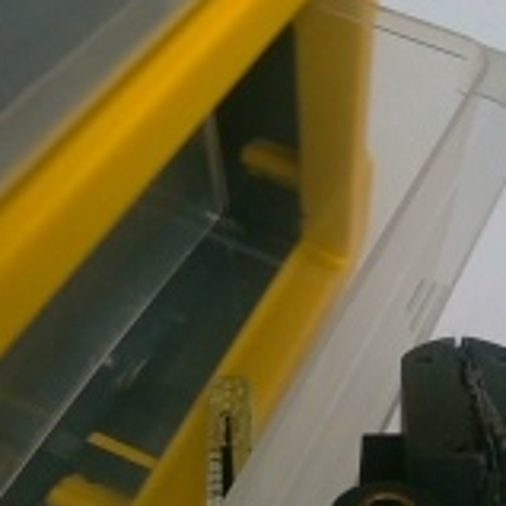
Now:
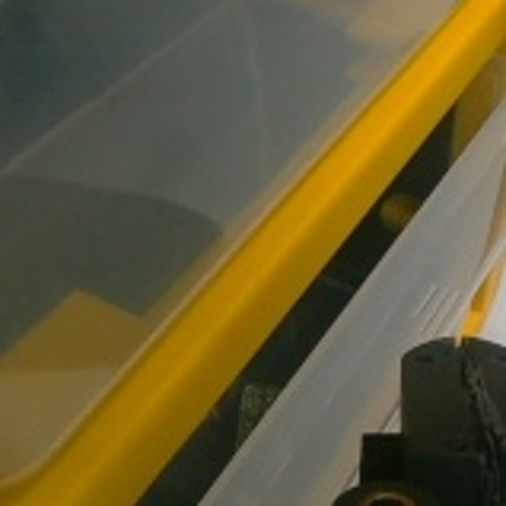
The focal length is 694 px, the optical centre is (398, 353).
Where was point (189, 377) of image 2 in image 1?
out of view
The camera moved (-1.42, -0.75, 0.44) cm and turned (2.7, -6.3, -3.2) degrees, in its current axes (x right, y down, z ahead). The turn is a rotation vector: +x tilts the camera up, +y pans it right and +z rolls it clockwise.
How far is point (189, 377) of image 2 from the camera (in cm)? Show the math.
Match in image 1: out of view, so can't triangulate
Depth by eye ≈ 7.8 cm
